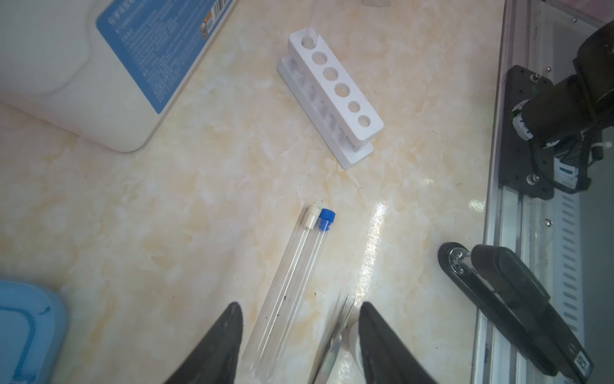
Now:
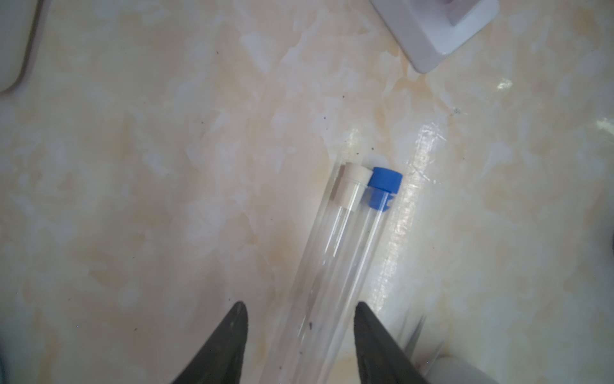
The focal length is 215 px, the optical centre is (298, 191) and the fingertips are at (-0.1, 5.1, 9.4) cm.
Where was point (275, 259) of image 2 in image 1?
[268, 255]
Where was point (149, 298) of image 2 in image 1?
[187, 276]
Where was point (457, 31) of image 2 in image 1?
[357, 155]
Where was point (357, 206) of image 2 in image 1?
[313, 227]
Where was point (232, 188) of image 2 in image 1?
[248, 214]
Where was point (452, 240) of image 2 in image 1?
[361, 251]
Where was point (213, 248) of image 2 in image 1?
[232, 247]
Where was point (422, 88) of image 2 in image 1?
[345, 176]
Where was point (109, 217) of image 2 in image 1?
[172, 224]
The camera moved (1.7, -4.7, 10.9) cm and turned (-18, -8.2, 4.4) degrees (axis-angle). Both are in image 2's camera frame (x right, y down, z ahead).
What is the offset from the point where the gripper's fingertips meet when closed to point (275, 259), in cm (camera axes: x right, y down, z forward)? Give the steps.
In image 1: (268, 255)
Lens distortion: small
Without the rotation = (268, 255) rotated by (18, 8.2, -4.4) degrees = (302, 186)
Disparity in y = 186 - 259 = -73 px
Pixels from centre = 186 - 191 = -5 px
Depth = (focal length * move down - pixels from centre * move ahead) / disparity = (215 * (-4.7) - (-5) * 10.9) / (-73) = (-1010.5 - (-54.5)) / (-73) = -956 / (-73) = 13.1 cm
Right of the camera ~ -1.4 cm
Down from the camera ~ 3.9 cm
From the fingertips = (right, down, depth) - fingertips = (-1.4, 3.9, 13.1) - (-0.1, 5.1, 9.4) = (-1.3, -1.2, 3.7) cm
Would closing now pinch that exact spot? no
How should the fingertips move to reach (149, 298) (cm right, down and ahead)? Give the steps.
In image 1: (187, 276)
Lens distortion: small
Without the rotation = (187, 276) rotated by (18, 8.2, -4.4) degrees = (233, 208)
Disparity in y = 208 - 298 = -90 px
Pixels from centre = 208 - 191 = 17 px
Depth = (focal length * move down - pixels from centre * move ahead) / disparity = (215 * (-4.7) - 17 * 10.9) / (-90) = (-1010.5 - 185.3) / (-90) = -1195.8 / (-90) = 13.3 cm
Right of the camera ~ -9.2 cm
Down from the camera ~ 6.2 cm
From the fingertips = (right, down, depth) - fingertips = (-9.2, 6.2, 13.3) - (-0.1, 5.1, 9.4) = (-9.1, 1.1, 3.9) cm
Would closing now pinch that exact spot? no
